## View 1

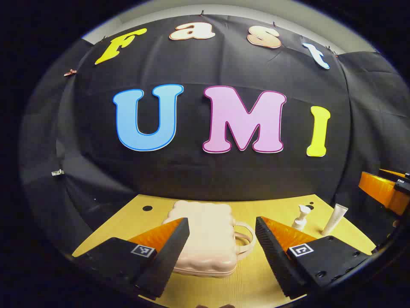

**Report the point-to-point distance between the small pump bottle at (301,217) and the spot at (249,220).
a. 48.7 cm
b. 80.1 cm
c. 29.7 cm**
c.

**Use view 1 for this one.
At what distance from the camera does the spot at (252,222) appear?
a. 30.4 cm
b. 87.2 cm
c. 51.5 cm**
c.

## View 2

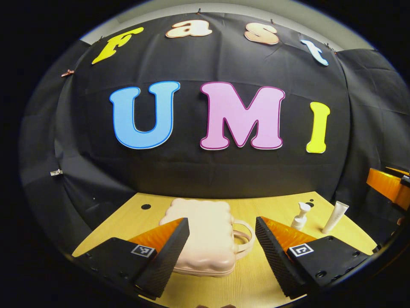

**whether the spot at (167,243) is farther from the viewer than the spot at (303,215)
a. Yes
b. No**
b.

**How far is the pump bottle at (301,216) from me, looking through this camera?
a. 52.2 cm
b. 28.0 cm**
b.

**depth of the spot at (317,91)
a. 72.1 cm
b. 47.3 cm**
b.

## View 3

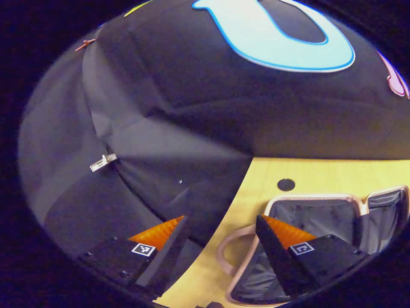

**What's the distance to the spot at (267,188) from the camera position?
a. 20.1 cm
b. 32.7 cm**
b.

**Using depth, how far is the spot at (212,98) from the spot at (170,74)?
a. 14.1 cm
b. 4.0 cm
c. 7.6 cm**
a.

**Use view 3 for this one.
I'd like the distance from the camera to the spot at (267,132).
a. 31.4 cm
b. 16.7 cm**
a.

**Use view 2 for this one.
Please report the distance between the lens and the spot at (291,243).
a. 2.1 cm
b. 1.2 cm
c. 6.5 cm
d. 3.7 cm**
c.

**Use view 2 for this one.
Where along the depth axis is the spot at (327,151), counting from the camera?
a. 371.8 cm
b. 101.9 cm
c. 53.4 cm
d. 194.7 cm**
c.

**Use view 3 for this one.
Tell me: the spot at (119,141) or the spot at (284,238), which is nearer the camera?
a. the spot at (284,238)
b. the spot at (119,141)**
a.

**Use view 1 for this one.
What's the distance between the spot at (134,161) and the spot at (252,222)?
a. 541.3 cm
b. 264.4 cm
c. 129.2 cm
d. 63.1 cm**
d.

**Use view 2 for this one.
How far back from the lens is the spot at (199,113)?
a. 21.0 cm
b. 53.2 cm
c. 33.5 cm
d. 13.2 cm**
b.

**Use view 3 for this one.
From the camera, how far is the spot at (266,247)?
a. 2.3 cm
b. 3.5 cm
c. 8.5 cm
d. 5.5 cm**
c.

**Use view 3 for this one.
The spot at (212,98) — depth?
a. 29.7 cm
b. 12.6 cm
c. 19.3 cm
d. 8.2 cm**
a.

